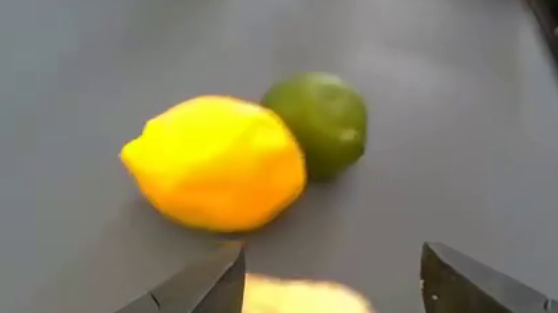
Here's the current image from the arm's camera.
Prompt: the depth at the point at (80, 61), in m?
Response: 0.214 m

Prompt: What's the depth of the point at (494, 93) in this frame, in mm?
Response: 301 mm

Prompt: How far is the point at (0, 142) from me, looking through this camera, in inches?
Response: 7.0 in

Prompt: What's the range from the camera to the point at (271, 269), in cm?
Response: 17.6 cm

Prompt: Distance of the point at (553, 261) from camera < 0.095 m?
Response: No

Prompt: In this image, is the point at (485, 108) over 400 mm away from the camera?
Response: No

